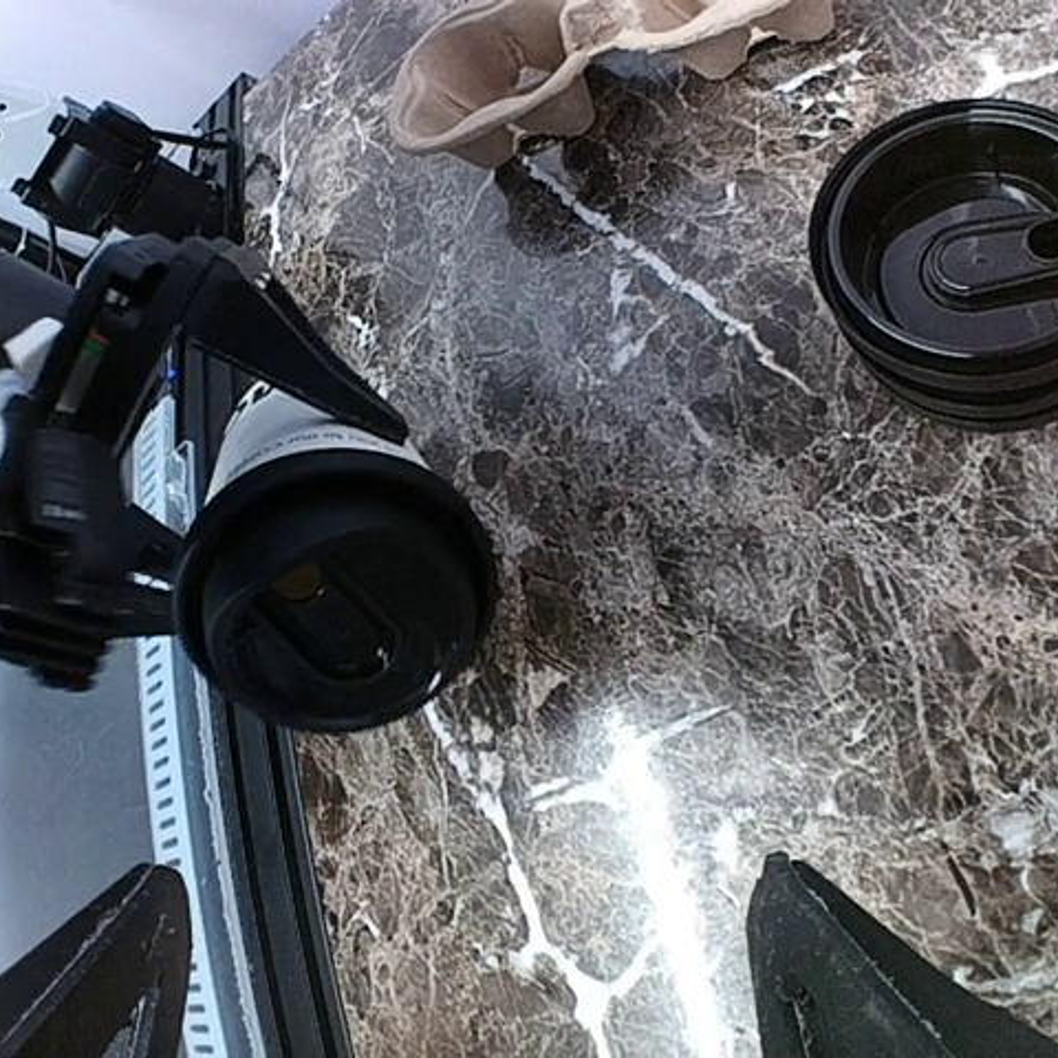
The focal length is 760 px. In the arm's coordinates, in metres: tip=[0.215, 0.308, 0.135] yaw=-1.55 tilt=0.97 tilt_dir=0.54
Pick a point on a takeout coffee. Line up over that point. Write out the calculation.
Takeout coffee: pixel (336, 591)
Where the gripper would land: (739, 842)
Offset right in the picture ≈ -0.068 m
Offset up in the picture ≈ 0.065 m
Picture right, in the arm's axes = (cos(yaw), sin(yaw)) = (cos(-1.55), sin(-1.55)) = (0.021, -1.000)
Picture up, in the arm's axes = (-sin(yaw), cos(yaw)) = (1.000, 0.021)
Move = offset right × picture right + offset up × picture up = -0.068 × (0.021, -1.000) + 0.065 × (1.000, 0.021) = (0.064, 0.069) m
Target = tip + move = (0.215, 0.308) + (0.064, 0.069) = (0.279, 0.377) m
Distance to move = √(0.064² + 0.069²) = 0.094 m
Lined up before the move (within 0.02 m)? 0.094 ≥ 0.02, so no
